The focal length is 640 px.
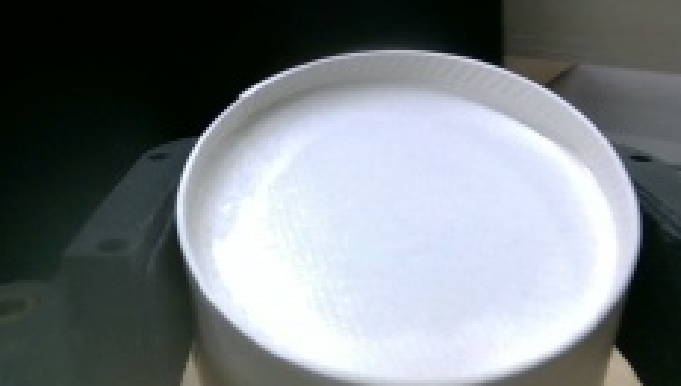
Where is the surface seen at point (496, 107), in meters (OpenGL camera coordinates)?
(0.023, 0.013, -0.096)

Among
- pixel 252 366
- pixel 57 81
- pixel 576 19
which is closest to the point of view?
pixel 252 366

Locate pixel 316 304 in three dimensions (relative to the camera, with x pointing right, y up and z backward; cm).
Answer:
(-0.3, -1.3, -7.5)

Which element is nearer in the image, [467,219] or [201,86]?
[467,219]

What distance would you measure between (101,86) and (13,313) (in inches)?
45.29

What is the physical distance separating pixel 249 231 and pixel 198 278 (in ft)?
0.037

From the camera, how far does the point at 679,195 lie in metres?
0.081

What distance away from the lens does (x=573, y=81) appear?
84.48 inches

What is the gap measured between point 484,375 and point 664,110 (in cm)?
201.5

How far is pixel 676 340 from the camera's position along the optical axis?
0.077 meters

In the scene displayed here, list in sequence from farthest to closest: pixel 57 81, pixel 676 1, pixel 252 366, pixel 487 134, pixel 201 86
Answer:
pixel 676 1, pixel 201 86, pixel 57 81, pixel 487 134, pixel 252 366

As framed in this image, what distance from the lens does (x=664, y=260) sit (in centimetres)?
7.8

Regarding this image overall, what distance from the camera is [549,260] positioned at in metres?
0.079

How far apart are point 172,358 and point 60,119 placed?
3.672ft

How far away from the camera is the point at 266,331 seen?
0.072 metres

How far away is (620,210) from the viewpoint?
0.080m

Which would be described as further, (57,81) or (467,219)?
(57,81)

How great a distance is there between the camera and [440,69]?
3.81 inches

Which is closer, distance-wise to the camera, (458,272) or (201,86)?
(458,272)

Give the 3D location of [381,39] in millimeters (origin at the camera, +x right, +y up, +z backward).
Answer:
(85, 316, -1301)

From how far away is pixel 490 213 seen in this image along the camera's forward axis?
84mm

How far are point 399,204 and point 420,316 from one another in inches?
0.67
